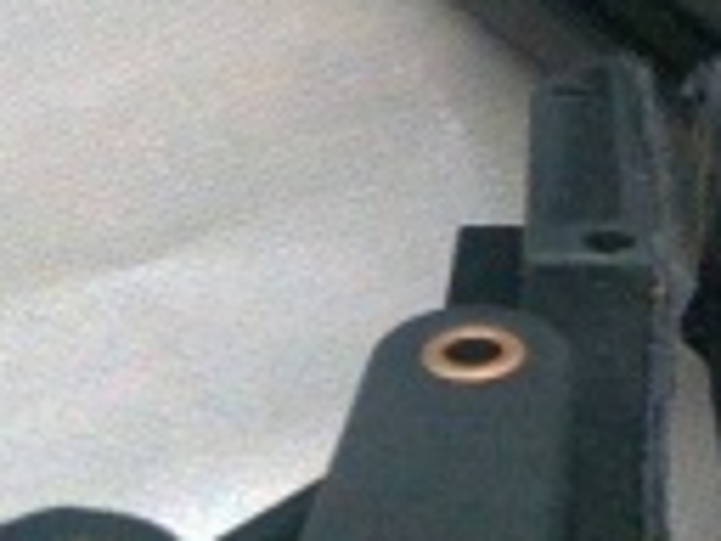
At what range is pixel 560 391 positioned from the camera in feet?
0.223

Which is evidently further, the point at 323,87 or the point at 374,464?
the point at 323,87

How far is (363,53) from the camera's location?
0.530 feet

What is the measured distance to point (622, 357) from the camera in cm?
7.8

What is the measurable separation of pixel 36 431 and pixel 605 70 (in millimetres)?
74

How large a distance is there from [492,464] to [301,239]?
0.087 metres

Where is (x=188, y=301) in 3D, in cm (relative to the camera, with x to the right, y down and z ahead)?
(-1.9, 0.3, 14.5)

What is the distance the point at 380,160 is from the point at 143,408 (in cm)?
4.0

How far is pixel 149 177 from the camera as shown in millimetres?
154

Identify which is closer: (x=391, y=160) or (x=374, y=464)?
(x=374, y=464)

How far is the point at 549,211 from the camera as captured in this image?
0.083 meters

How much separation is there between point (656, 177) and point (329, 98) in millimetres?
79

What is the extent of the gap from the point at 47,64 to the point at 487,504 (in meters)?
0.121

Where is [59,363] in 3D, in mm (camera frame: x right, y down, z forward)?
(-32, 10, 143)

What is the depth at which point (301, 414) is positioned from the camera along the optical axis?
0.447 feet

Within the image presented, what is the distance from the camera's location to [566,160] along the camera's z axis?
8.8 cm

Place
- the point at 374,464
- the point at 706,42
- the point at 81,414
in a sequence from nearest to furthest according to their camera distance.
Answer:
the point at 374,464, the point at 706,42, the point at 81,414

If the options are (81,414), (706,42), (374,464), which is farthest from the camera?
(81,414)

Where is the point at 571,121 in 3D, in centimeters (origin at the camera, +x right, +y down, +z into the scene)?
(1.6, -1.2, 9.3)

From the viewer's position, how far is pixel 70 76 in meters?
0.164

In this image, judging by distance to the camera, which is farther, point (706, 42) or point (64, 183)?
point (64, 183)

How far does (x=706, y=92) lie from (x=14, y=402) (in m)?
0.084

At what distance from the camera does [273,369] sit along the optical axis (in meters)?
0.140
